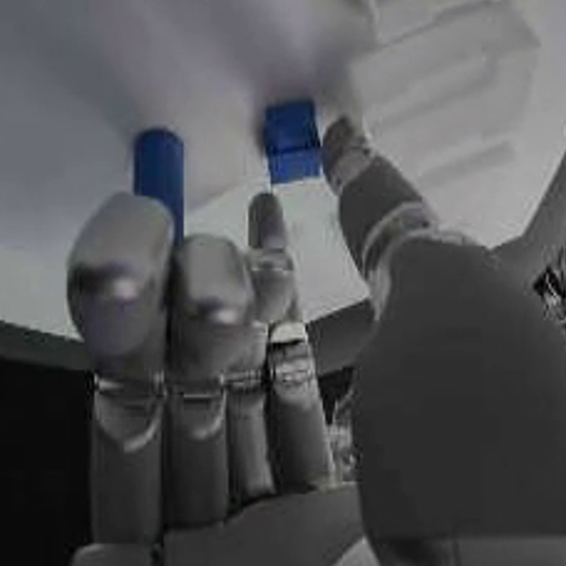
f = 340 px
Estimate the camera's range to the small blue block @ (294, 140).
A. 10.8 cm
B. 5.1 cm
C. 22.8 cm
D. 48.1 cm
A
Camera-to-blue peg @ (157, 157) range?
A. 9.0 cm
B. 6.0 cm
A
What distance is there between the small blue block @ (294, 140) and the blue peg @ (157, 157)?
A. 7.5 cm
B. 4.4 cm
C. 2.6 cm
B
How wide is the small blue block @ (294, 140) where the fingers would close on it?
1.8 cm
